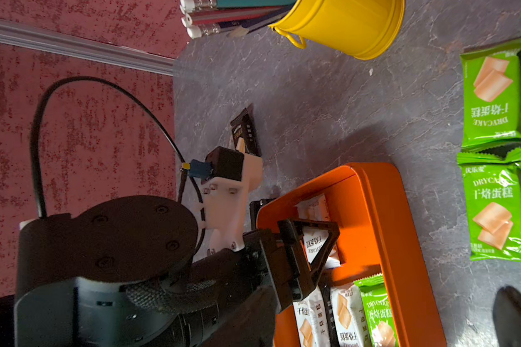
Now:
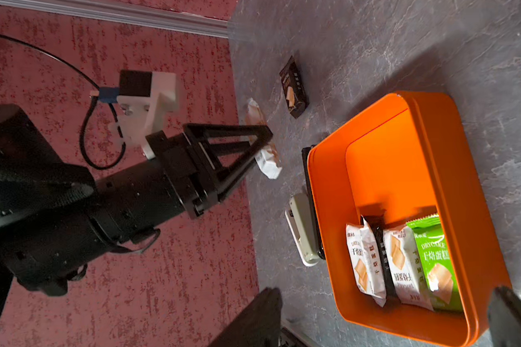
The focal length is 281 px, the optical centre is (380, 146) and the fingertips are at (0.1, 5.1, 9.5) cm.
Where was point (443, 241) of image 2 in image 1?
[387, 300]
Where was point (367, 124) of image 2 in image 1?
[320, 186]
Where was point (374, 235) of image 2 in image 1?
[322, 293]
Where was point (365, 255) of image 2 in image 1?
[311, 314]
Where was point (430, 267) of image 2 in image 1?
[375, 325]
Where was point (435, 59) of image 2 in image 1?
[383, 133]
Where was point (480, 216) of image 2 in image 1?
[419, 275]
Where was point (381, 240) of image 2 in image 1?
[328, 299]
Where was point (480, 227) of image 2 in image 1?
[419, 285]
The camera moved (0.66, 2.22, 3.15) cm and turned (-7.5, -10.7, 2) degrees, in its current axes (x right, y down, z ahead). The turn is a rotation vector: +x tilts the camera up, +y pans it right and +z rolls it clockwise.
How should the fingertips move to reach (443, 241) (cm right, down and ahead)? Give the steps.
In image 1: (387, 300)
Lens distortion: small, but non-square pixels can throw off triangulation
Depth ≈ 24.9 cm
Right of the camera ≈ 5.6 cm
Down from the camera ≈ 7.9 cm
From the fingertips = (right, down, depth) − fingertips = (5.6, 7.9, 24.9) − (0.1, 5.1, 9.5) = (5.5, 2.8, 15.4) cm
Would closing now pinch that exact spot? no
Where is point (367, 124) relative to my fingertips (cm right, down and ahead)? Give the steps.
In image 1: (320, 186)
Lens distortion: small, but non-square pixels can throw off triangulation
Depth ≈ 29.5 cm
Right of the camera = (x − centre x) × depth ÷ focal length = (367 − 380) × 29.5 ÷ 281 = -1.4 cm
Down from the camera = (y − centre y) × depth ÷ focal length = (124 − 146) × 29.5 ÷ 281 = -2.3 cm
From the fingertips = (right, down, depth) − fingertips = (-1.4, -2.3, 29.5) − (0.1, 5.1, 9.5) = (-1.5, -7.4, 20.0) cm
Would closing now pinch that exact spot? no
